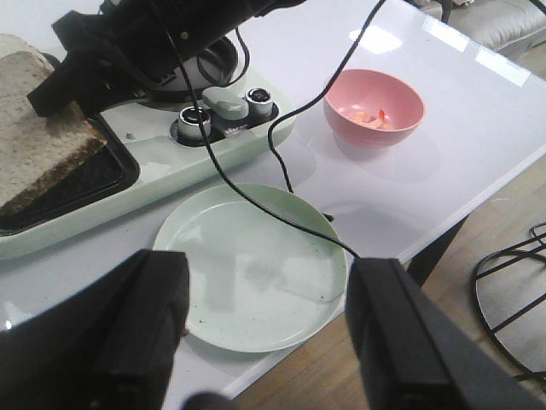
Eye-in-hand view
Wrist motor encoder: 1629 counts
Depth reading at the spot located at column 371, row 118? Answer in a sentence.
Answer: From where the picture was taken, the spot located at column 371, row 118 is about 58.8 cm away.
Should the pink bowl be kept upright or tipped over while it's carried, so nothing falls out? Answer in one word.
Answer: Upright
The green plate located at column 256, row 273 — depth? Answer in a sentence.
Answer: Along the camera's viewing axis, the green plate located at column 256, row 273 is 40.8 cm out.
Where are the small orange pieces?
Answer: The small orange pieces are in the pink bowl.
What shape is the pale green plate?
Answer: Round
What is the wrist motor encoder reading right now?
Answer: 1629 counts
